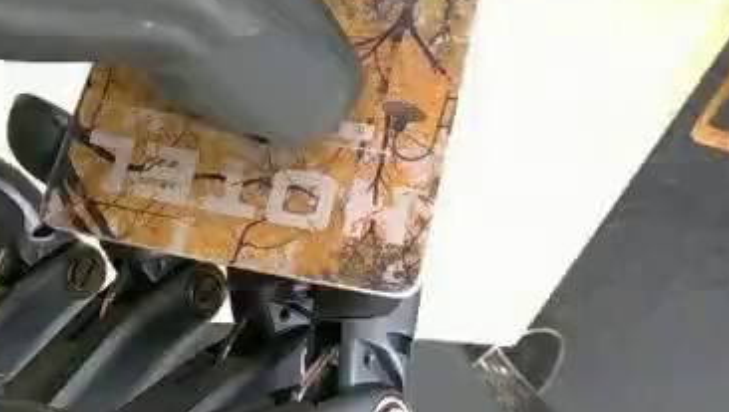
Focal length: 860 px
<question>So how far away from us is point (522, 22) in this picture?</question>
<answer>15.9in</answer>
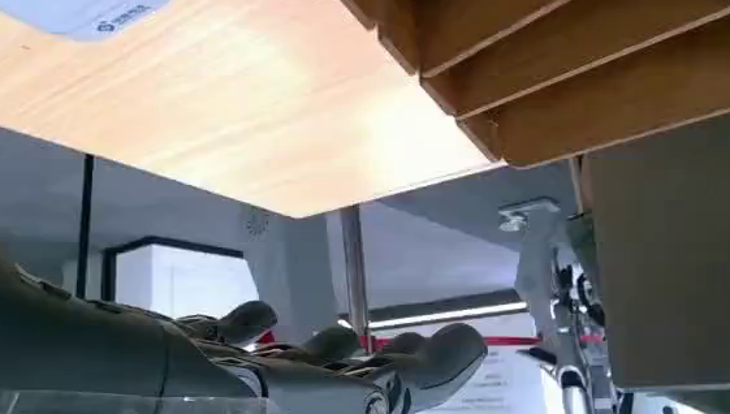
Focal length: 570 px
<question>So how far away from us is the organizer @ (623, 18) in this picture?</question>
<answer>7.8in</answer>
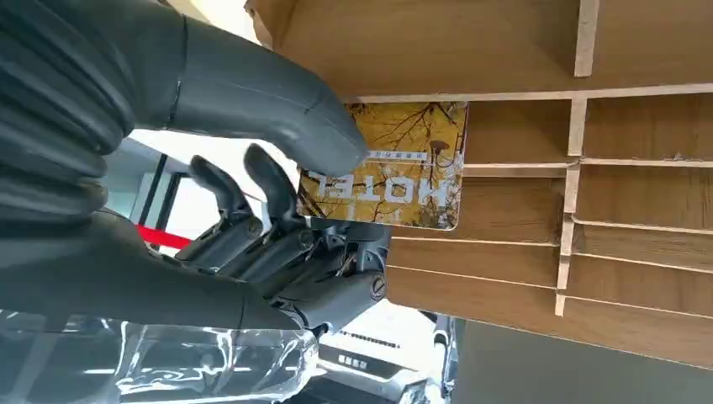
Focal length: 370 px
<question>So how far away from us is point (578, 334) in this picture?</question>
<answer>7.4in</answer>
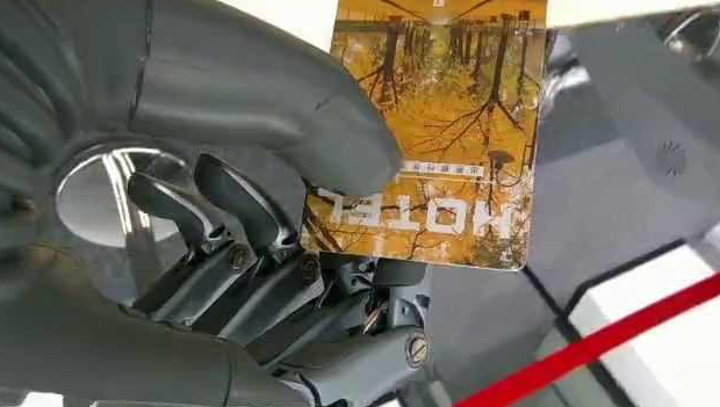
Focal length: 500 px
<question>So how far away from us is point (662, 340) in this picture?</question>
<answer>126.1in</answer>
